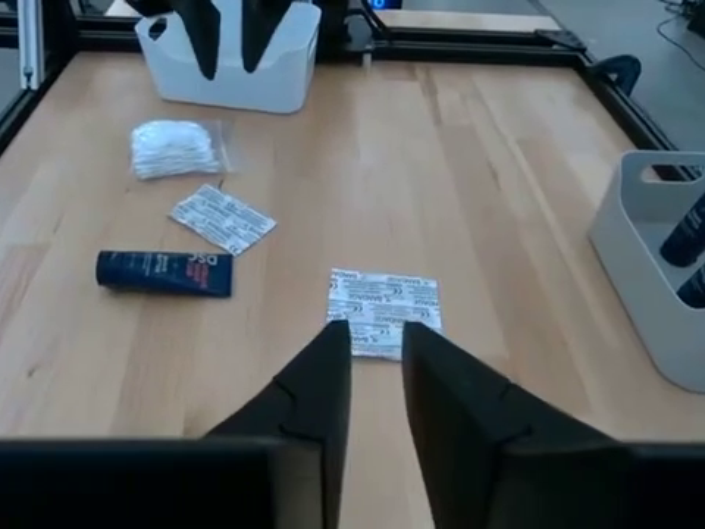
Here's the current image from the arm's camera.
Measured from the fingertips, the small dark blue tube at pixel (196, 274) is 30 cm away.
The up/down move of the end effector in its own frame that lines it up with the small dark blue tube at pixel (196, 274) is 9 cm down.
